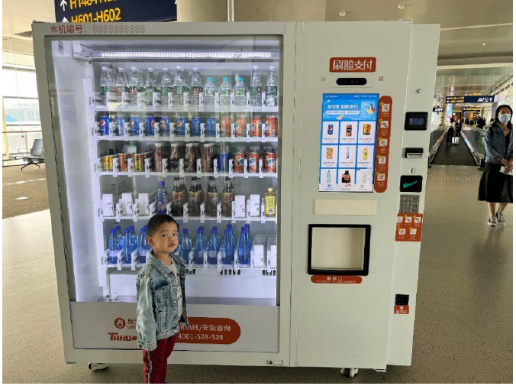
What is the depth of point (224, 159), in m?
2.67
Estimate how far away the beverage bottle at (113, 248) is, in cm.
283.2
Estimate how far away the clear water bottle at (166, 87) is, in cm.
266.2
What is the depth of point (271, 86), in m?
2.55
